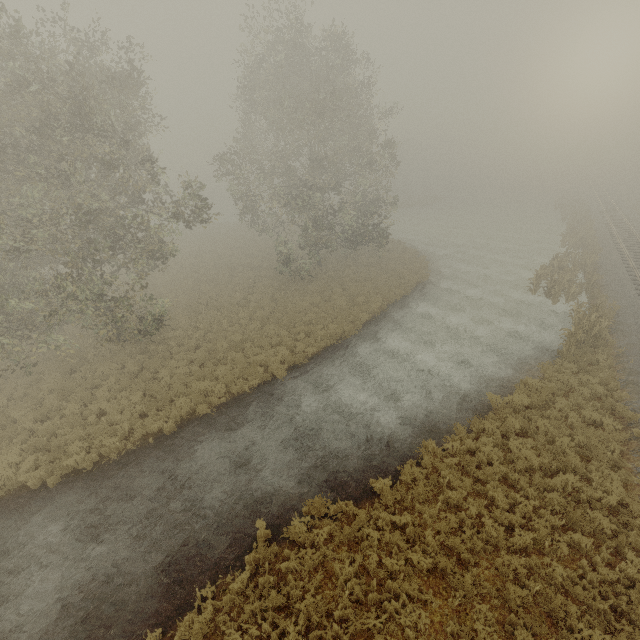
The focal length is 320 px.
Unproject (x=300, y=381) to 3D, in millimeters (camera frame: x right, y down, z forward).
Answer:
(-934, 2946, 15328)

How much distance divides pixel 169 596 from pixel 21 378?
14.7 metres

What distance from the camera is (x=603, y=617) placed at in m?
6.98

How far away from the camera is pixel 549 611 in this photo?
714 centimetres

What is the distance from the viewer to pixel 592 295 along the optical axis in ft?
68.2

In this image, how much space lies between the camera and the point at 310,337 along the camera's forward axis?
1856 centimetres

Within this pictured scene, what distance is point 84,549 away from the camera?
907 cm

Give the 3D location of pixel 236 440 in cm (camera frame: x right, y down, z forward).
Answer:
(-321, 464, 1231)

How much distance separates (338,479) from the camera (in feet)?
34.5

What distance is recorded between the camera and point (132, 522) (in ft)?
31.8

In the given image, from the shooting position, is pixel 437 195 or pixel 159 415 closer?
pixel 159 415

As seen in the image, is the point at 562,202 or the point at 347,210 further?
the point at 562,202

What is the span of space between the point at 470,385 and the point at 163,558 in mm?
12890

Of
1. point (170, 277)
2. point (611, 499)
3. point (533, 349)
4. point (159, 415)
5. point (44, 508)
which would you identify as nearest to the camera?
point (611, 499)

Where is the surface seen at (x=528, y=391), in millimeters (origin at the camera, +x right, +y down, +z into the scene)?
(8521, 2922, 13078)

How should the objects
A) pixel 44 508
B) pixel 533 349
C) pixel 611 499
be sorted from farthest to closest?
1. pixel 533 349
2. pixel 44 508
3. pixel 611 499

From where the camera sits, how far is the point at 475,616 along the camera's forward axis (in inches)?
267

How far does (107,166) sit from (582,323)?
22.6 meters

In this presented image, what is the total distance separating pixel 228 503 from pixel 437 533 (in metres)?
6.22

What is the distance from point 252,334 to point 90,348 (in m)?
9.36

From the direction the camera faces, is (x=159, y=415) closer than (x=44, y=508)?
No
